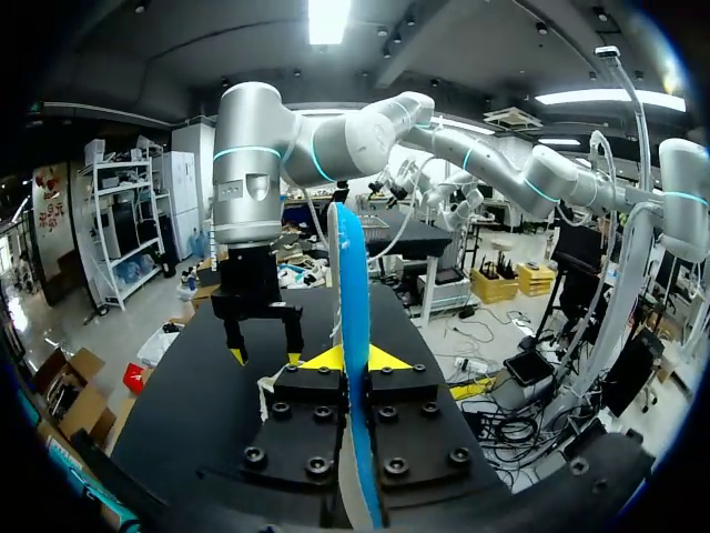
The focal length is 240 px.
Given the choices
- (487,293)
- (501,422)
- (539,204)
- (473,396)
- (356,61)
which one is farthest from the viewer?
(356,61)

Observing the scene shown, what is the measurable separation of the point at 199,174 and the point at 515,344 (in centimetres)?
533.6

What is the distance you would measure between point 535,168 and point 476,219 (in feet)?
6.306

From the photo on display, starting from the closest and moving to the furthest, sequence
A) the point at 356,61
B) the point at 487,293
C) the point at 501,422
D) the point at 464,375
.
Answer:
the point at 501,422, the point at 464,375, the point at 487,293, the point at 356,61

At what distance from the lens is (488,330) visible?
1.692 metres

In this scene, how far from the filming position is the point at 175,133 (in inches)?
126.22

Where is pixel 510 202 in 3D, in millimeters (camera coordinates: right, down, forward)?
(393, -148, 495)

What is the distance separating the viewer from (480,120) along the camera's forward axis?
4086 mm

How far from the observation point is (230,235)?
10.01 inches

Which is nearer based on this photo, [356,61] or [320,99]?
[356,61]

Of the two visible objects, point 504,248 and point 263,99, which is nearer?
point 263,99

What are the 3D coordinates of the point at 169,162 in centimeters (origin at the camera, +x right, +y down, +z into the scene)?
(-312.4, -162.6, 270.4)

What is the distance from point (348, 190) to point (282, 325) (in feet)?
11.249

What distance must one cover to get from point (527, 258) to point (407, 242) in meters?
3.121

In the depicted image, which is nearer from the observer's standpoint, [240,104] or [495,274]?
[240,104]

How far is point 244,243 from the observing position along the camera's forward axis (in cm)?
26.9

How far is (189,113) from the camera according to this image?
10.353ft

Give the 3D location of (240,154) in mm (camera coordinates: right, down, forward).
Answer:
(-143, -129, 241)

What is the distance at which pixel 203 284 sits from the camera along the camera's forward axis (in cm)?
131.3

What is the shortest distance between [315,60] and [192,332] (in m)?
4.340

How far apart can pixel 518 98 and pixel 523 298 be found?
436.6cm

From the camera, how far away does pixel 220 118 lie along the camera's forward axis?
23.9 cm

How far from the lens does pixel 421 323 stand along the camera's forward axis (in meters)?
1.796
